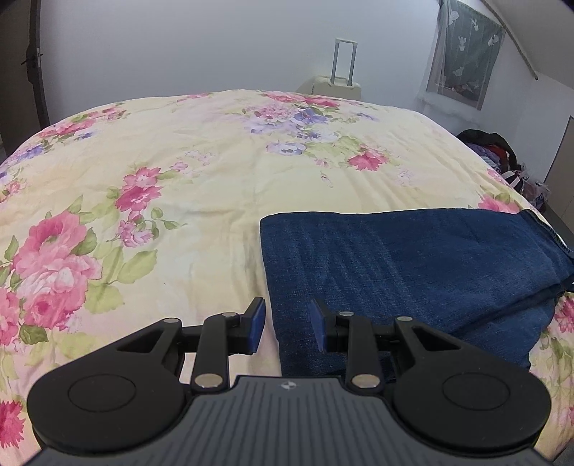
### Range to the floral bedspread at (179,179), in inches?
16.0 in

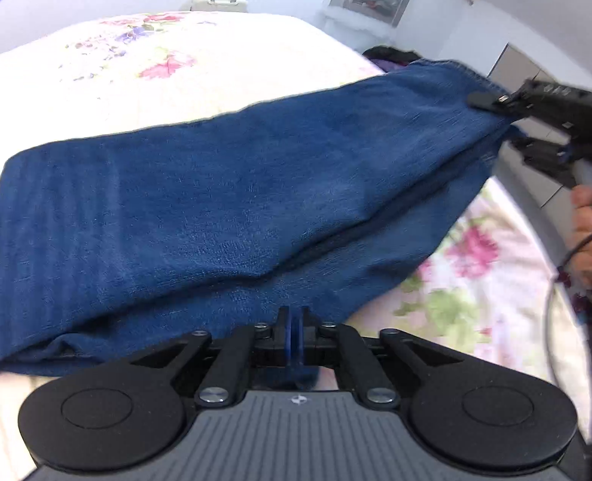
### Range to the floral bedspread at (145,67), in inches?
13.8 in

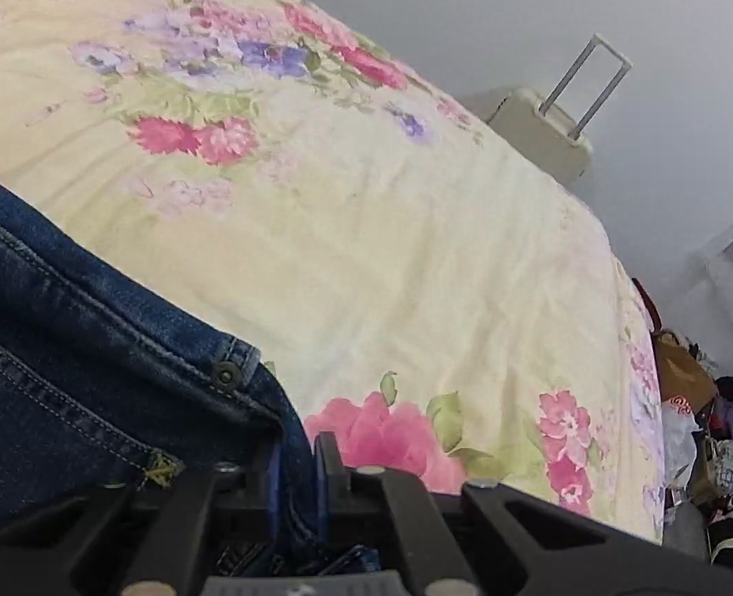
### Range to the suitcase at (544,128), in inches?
64.1 in

